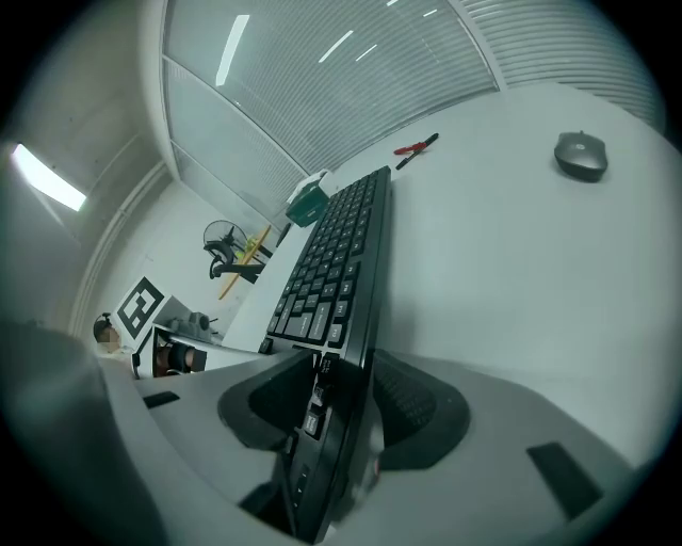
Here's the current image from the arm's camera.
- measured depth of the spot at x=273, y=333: 14.7 centimetres
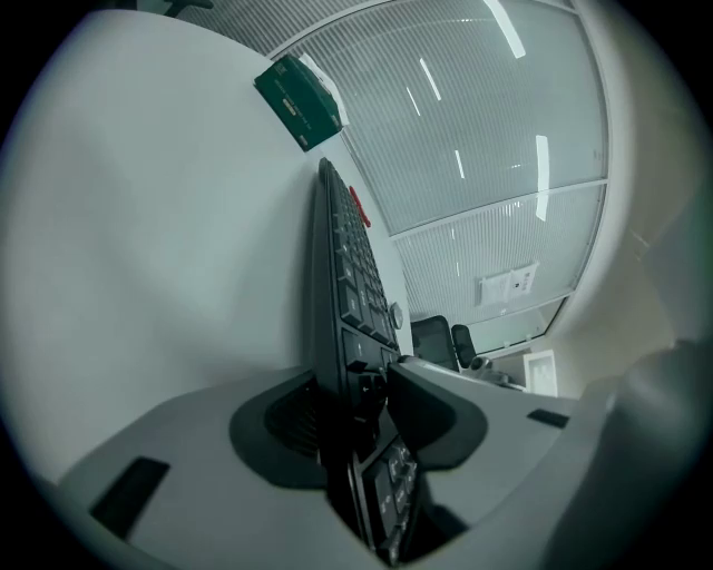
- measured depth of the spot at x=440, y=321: 119.4 centimetres
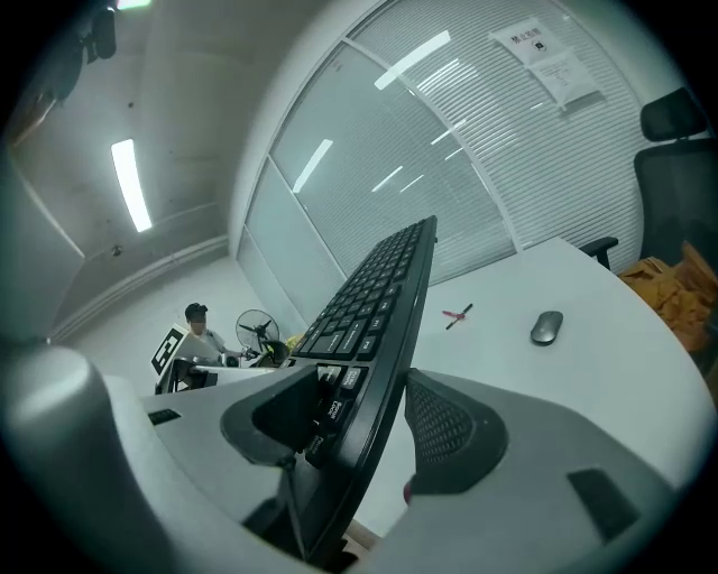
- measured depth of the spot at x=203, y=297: 217.1 centimetres
